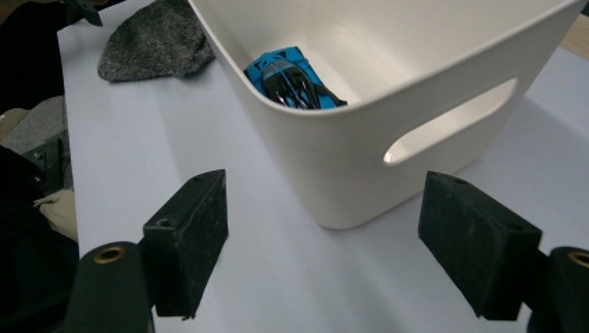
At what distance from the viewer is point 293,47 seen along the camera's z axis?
333 millimetres

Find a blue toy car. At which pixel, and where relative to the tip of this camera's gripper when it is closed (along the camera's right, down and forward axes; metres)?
[291,77], offset (-0.012, -0.094, 0.182)

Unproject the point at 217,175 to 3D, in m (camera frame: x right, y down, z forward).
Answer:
(-0.024, 0.003, 0.094)

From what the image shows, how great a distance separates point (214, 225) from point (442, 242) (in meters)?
0.067

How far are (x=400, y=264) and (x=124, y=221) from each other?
24.5cm

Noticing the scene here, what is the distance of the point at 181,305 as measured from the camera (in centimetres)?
7.0

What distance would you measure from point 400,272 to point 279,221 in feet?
0.331

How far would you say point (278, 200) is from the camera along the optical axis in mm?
265

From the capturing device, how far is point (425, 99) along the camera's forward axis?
129mm

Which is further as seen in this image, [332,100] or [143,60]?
[143,60]

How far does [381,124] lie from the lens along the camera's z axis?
0.419 ft

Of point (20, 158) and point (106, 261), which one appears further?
point (20, 158)

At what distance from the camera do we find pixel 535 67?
161 millimetres

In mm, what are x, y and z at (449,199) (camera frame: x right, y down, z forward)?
(44, 9, 85)

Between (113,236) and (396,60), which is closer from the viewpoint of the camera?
(113,236)

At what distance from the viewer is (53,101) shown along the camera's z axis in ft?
5.052

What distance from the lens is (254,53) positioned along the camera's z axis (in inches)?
14.15
